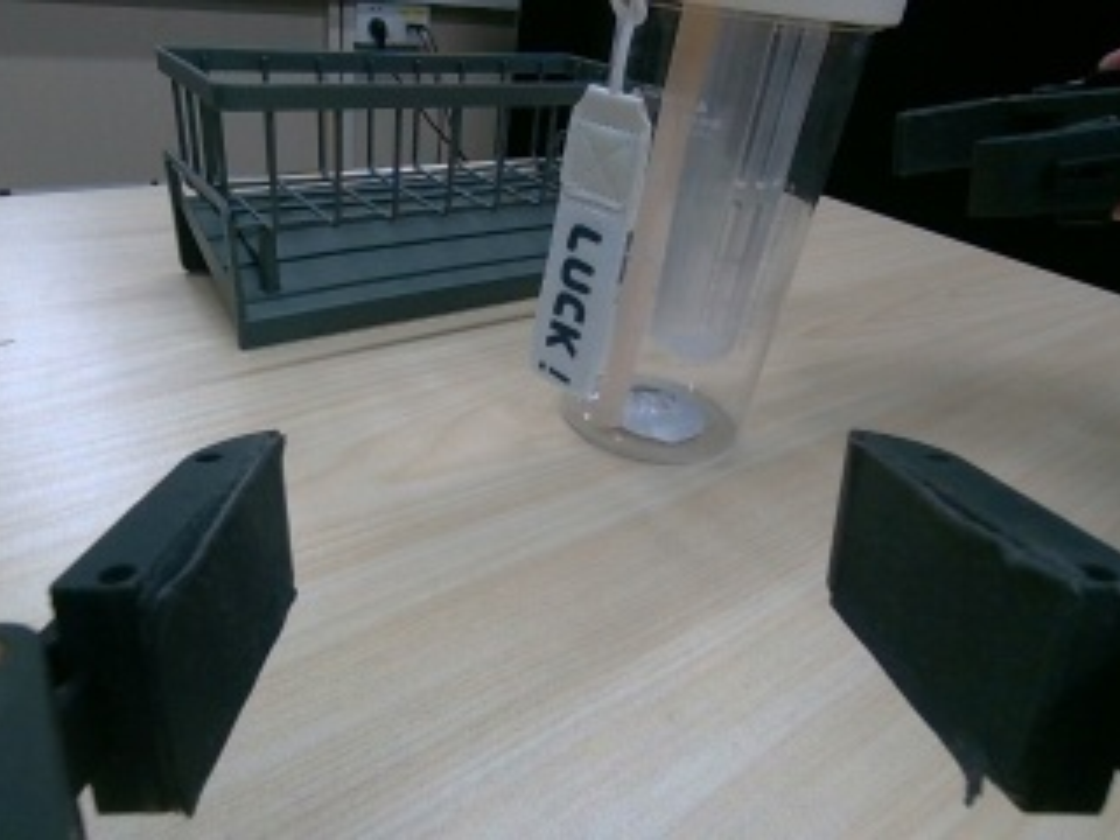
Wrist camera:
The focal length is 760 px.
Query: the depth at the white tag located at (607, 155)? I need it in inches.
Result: 9.1 inches.
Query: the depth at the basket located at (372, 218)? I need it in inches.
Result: 15.6 inches.
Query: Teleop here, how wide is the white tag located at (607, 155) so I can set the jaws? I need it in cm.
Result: 2.5 centimeters.
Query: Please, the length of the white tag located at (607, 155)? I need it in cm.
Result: 9.5 centimeters.
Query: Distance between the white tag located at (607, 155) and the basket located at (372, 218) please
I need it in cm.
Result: 19.5 centimeters.
